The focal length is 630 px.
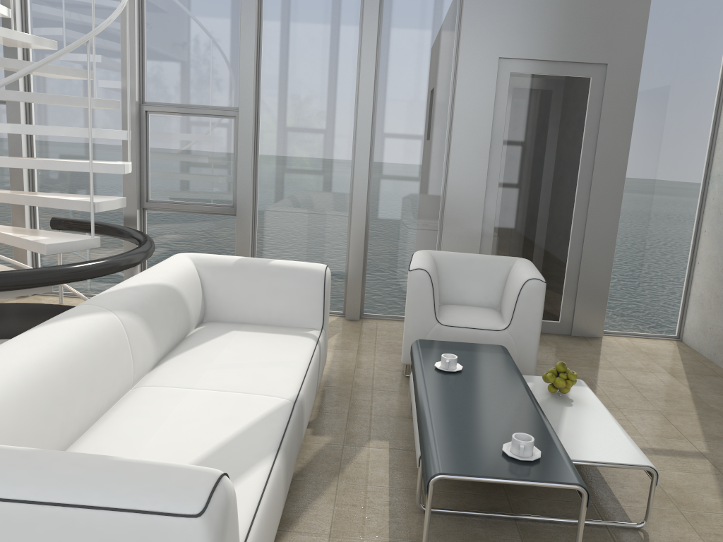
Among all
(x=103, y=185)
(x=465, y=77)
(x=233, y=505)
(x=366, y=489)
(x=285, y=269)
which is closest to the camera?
(x=233, y=505)

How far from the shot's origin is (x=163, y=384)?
2.59 m

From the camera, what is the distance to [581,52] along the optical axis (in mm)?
4617

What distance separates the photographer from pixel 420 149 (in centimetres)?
492

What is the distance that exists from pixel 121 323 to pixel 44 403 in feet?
2.11

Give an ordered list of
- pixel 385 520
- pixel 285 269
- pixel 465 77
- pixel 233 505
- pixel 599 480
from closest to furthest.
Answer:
pixel 233 505 → pixel 385 520 → pixel 599 480 → pixel 285 269 → pixel 465 77

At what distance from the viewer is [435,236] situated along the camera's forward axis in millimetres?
5052

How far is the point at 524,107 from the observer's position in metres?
4.74

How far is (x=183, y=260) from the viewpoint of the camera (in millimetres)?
3510

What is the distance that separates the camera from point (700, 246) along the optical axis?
4.89 metres

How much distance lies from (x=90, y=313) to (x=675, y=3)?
4565mm

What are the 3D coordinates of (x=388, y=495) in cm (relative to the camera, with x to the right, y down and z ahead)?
(11, 93, 259)

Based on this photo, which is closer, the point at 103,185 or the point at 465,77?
the point at 465,77

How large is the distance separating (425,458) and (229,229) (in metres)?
3.36

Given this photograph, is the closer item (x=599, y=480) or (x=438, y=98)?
(x=599, y=480)

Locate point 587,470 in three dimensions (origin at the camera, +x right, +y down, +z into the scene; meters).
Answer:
(1.05, 0.92, 2.89)

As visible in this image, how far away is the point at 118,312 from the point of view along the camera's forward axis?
2550 millimetres

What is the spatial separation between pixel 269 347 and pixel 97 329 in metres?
0.96

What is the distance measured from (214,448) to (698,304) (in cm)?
418

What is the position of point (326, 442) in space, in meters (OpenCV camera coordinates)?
(-0.17, 0.82, 3.01)

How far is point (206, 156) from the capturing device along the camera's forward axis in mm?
5002

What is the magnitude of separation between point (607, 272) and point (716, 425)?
5.52 feet

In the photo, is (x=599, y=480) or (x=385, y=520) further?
(x=599, y=480)
